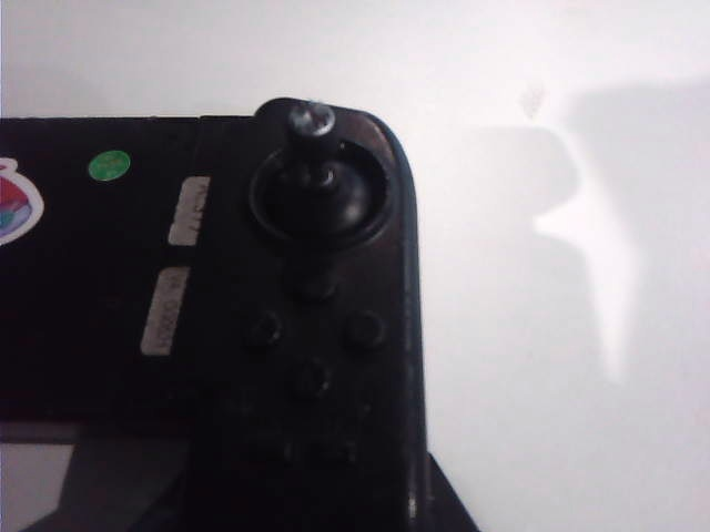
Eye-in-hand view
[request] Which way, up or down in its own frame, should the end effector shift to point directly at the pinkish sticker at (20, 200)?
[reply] up
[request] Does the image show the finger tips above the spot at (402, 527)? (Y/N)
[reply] Y
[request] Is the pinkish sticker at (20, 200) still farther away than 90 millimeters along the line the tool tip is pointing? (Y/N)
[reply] N
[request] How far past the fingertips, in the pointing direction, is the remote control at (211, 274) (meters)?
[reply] ~0.018 meters
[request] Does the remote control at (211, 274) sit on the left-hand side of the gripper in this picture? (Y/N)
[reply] Y
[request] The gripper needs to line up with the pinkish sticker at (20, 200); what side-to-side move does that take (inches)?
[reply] left by 2.9 inches
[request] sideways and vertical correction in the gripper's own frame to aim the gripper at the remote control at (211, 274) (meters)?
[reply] left by 0.020 meters and up by 0.030 meters
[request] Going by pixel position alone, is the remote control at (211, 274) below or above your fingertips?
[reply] above
